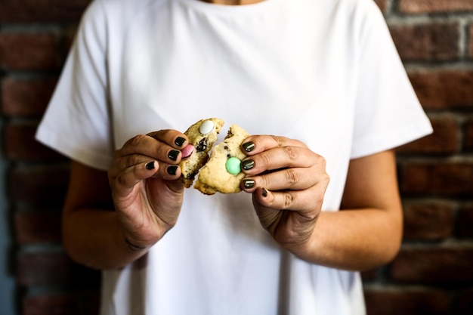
object length the cookie at pixel (224, 165): 66 mm
the cookie at pixel (224, 165) observed depth: 658 mm
range to the broken cookie half at pixel (218, 159): 665 mm
